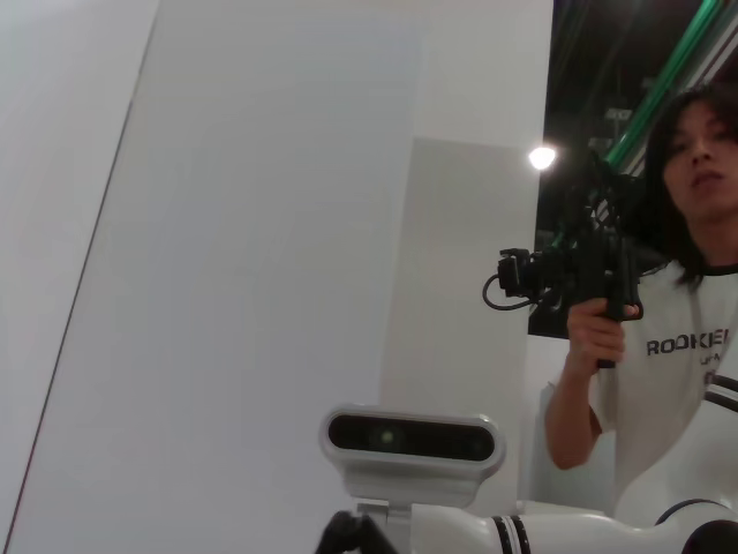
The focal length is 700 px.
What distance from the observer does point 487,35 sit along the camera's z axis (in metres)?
2.170

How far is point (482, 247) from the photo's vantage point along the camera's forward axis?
193.9cm

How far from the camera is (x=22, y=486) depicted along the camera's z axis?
81.3 centimetres

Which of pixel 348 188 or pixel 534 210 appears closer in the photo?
pixel 348 188

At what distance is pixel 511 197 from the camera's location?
6.520 feet

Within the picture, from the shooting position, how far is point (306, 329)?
2.917ft

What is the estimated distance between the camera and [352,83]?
1012 millimetres

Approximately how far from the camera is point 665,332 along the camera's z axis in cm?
116.5

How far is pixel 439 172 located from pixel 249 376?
1279 mm

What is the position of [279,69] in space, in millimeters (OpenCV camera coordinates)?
(-117, -301, 1008)

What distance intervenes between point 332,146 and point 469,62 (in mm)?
1307

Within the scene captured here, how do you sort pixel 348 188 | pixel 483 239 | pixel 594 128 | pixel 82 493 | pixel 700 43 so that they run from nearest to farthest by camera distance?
pixel 82 493
pixel 348 188
pixel 483 239
pixel 700 43
pixel 594 128

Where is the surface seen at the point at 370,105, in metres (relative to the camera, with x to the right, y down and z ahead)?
(0.013, -0.249, 1.003)

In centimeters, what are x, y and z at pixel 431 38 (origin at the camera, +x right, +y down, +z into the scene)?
(21.6, -74.3, 216.9)

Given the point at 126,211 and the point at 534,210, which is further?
the point at 534,210

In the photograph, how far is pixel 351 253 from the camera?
92.6 centimetres

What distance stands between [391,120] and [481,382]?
1000 mm

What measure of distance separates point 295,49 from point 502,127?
1160mm

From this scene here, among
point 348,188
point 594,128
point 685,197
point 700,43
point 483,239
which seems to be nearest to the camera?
point 348,188

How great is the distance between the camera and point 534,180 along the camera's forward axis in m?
2.004

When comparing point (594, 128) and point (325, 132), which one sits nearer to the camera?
point (325, 132)

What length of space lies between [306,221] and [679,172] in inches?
24.32

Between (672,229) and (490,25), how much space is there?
47.75 inches
